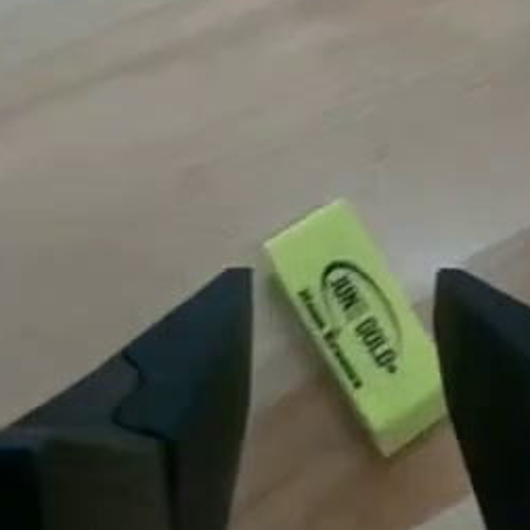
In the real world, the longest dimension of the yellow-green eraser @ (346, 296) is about 0.051m.
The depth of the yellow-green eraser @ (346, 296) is 0.140m.
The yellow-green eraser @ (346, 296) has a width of 0.022m.
